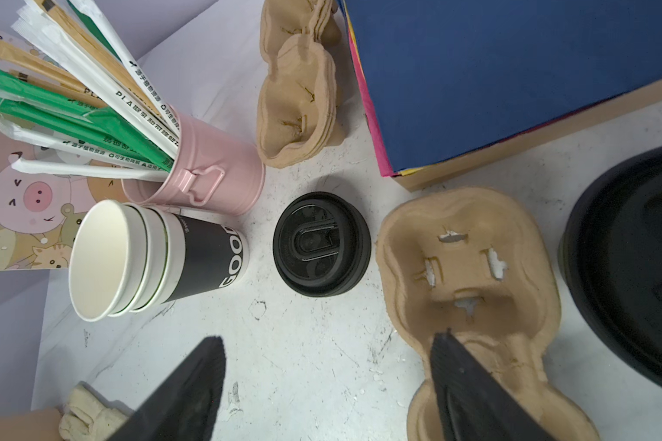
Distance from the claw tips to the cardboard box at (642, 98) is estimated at 238 mm.
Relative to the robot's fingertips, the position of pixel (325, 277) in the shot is higher.
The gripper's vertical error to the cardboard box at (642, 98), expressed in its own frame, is 52 mm up.
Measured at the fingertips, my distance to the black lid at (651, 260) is 116 mm.
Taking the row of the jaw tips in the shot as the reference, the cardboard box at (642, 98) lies above it.
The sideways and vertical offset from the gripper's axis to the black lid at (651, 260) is 113 mm right and 21 mm up.
